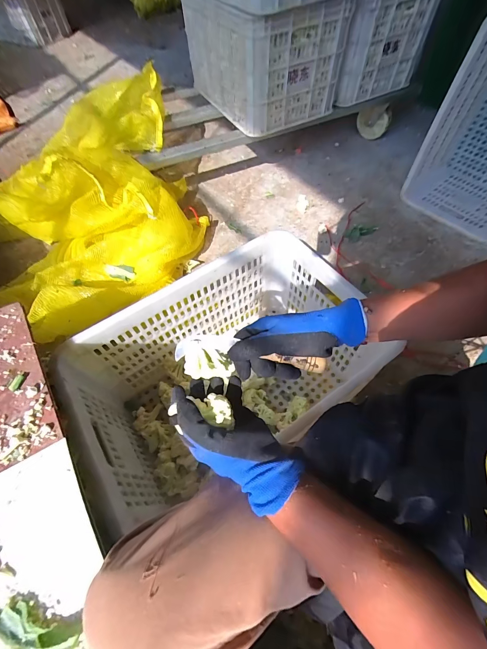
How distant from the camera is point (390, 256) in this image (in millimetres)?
973

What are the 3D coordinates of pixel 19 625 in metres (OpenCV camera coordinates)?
(-0.207, 0.279, 0.268)

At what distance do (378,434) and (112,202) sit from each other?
906 mm

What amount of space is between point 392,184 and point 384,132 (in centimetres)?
27.7

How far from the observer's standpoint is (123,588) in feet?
0.74

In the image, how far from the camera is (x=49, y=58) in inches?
74.13

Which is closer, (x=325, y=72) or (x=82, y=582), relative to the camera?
(x=82, y=582)

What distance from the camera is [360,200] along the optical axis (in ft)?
3.67

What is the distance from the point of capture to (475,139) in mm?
997

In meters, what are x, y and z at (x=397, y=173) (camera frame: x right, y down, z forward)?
(0.603, -0.591, 1.136)

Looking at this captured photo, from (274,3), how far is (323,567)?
1.01 metres

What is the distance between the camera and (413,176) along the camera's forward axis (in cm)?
100.8

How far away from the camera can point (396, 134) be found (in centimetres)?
123.1

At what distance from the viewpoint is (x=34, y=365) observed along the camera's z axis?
434mm

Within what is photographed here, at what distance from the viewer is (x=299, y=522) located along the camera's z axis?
25.5 cm

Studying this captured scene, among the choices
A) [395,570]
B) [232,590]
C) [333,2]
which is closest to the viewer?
[395,570]

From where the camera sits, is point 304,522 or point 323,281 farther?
point 323,281

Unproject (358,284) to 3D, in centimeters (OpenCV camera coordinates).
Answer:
(37.3, -12.8, 93.6)

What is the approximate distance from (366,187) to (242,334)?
1.08m

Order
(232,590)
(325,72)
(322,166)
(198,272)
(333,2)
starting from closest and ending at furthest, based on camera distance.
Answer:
1. (232,590)
2. (198,272)
3. (333,2)
4. (325,72)
5. (322,166)

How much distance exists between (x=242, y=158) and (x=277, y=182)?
0.22 meters

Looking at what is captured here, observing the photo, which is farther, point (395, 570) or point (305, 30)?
point (305, 30)

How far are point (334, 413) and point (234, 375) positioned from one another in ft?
0.42
